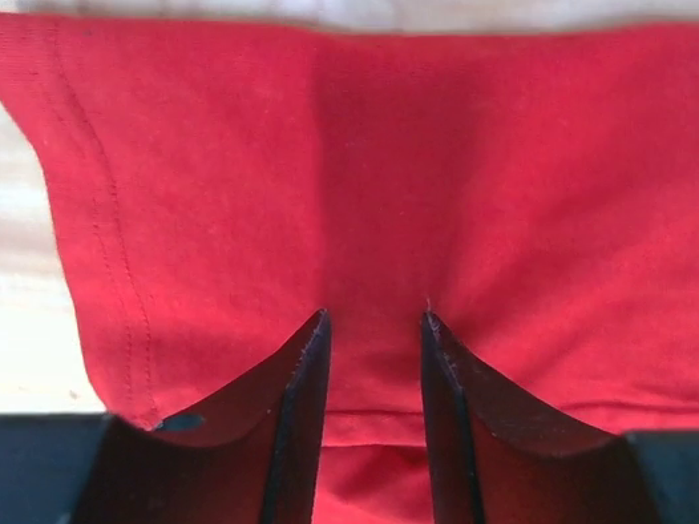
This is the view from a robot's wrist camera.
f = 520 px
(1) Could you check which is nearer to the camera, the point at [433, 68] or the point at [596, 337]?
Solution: the point at [433, 68]
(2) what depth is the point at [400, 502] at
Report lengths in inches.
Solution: 7.0 inches
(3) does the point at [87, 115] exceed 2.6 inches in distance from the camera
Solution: yes
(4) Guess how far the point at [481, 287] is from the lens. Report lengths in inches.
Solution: 5.5 inches
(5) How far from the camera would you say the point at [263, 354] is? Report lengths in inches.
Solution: 6.3 inches
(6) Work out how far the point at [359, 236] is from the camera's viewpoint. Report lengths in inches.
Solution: 5.5 inches
